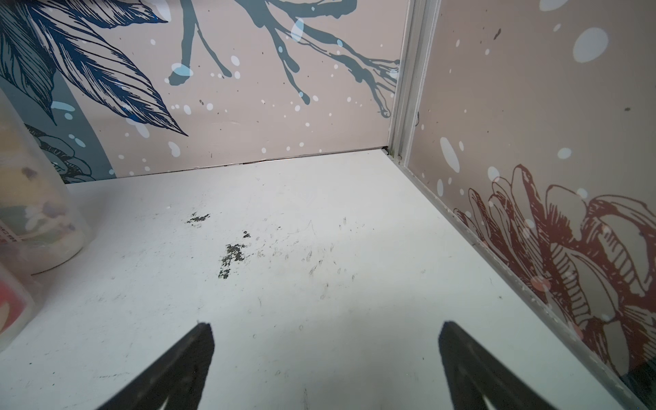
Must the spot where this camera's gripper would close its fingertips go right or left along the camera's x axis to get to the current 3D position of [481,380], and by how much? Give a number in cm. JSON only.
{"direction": "right", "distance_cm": 4.7}

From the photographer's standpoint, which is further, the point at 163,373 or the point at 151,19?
the point at 151,19

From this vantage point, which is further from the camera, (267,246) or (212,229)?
(212,229)

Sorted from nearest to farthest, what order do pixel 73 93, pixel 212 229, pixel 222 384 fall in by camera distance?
1. pixel 222 384
2. pixel 212 229
3. pixel 73 93

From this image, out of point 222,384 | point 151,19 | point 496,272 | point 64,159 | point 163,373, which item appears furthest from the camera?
point 64,159

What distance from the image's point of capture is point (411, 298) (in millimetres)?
228

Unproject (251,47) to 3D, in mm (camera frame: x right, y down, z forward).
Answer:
(-125, -243, 387)

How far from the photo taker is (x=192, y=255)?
0.27 metres

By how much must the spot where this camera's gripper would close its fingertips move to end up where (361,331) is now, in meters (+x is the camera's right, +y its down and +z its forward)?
(0.031, 0.056, 0.109)

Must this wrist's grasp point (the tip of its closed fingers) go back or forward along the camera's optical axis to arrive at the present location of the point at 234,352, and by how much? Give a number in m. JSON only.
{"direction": "forward", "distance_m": 0.096}

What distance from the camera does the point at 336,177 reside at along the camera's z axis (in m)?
0.41

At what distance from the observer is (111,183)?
0.39 metres

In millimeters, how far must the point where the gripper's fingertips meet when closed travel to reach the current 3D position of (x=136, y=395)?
61

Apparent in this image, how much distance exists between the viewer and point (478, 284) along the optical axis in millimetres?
239

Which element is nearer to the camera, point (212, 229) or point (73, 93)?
point (212, 229)

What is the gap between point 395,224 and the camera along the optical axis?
1.021ft

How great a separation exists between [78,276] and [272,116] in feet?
1.14

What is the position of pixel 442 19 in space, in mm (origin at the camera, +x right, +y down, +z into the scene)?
(181, -266, 357)

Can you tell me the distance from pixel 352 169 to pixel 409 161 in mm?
167

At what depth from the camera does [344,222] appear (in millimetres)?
315

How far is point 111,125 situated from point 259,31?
0.30 meters

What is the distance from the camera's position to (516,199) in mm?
277

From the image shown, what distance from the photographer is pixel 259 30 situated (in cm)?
37.7

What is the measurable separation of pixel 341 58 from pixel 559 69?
1.019ft

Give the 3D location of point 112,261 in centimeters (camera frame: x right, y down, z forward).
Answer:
(-24.3, 6.3, 26.2)

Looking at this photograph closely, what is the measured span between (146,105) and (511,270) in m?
0.61

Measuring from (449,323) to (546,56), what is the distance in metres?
0.27
